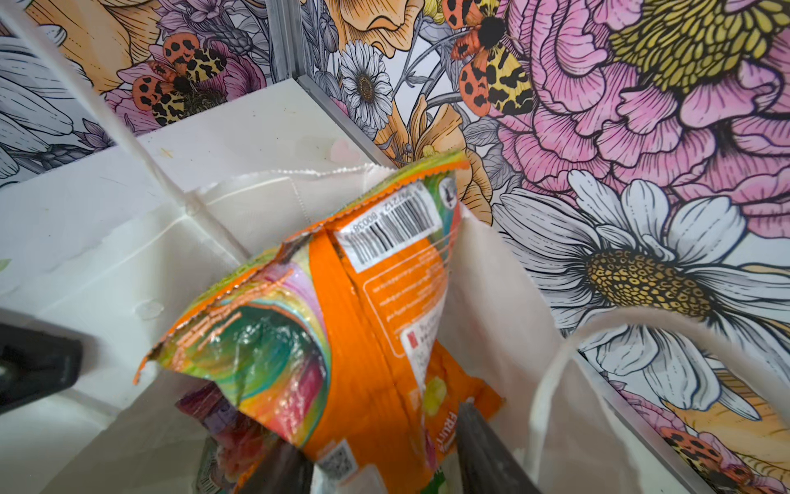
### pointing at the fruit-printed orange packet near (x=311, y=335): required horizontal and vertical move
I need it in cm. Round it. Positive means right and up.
[-2, +4]

